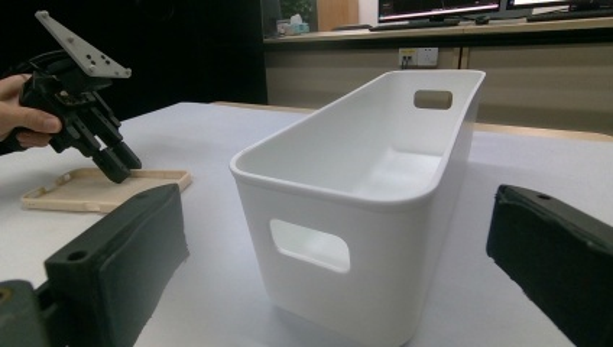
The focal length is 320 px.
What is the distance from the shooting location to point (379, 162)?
1.177 ft

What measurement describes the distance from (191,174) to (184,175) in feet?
0.080

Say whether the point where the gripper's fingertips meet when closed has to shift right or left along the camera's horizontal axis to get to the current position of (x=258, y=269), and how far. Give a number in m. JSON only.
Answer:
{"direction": "left", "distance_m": 0.043}

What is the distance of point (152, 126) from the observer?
59.7 cm

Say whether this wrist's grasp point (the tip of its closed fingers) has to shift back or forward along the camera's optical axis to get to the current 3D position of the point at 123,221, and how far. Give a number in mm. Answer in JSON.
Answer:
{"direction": "back", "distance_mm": 44}

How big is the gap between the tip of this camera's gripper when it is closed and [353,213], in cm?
1.6

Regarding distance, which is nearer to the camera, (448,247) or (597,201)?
(448,247)

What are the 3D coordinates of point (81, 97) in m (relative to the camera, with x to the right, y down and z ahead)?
(-0.260, -0.087, 0.361)

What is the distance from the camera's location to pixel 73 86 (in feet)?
1.120

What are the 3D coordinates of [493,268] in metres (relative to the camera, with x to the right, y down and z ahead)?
(0.127, 0.065, 0.212)

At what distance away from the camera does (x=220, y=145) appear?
46.3 cm

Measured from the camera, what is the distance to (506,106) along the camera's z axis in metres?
1.341

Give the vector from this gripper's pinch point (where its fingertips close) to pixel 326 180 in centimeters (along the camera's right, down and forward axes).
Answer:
(0.7, -0.1, 14.4)

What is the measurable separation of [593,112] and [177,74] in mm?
1859

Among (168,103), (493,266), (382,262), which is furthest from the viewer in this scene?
(168,103)

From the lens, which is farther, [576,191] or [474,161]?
[474,161]

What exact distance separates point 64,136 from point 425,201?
14.70 inches

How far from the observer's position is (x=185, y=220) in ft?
0.951

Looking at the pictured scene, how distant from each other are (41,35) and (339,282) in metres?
1.506

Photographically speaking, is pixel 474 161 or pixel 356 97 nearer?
pixel 356 97

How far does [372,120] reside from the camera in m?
0.326

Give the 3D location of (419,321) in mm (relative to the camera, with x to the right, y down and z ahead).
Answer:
(66, 87, 181)

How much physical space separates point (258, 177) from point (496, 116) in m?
1.528

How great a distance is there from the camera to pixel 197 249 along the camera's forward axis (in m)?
0.249

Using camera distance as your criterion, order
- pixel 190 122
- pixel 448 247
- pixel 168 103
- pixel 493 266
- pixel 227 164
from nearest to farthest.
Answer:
pixel 493 266, pixel 448 247, pixel 227 164, pixel 190 122, pixel 168 103

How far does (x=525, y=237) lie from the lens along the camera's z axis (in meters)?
0.077

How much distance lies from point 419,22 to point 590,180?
160.6 cm
